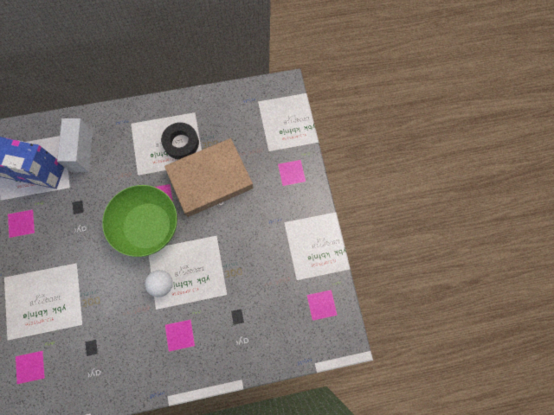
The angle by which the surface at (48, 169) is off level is 90 degrees.
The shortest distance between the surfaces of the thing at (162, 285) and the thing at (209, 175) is 98 millimetres.
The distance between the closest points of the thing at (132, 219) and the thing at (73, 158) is 86 millimetres.
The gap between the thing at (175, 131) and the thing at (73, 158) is 127 millimetres.
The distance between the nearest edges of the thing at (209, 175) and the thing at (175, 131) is 8 millimetres.
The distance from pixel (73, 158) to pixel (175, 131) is 172 millimetres.
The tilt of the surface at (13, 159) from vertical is 90 degrees.
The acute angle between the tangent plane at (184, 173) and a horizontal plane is 0 degrees.
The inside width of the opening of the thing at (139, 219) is 115 millimetres.
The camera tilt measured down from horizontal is 75 degrees.
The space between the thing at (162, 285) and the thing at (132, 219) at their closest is 26 millimetres.
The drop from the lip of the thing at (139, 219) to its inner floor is 42 millimetres.
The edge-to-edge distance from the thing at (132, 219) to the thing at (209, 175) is 11 millimetres.
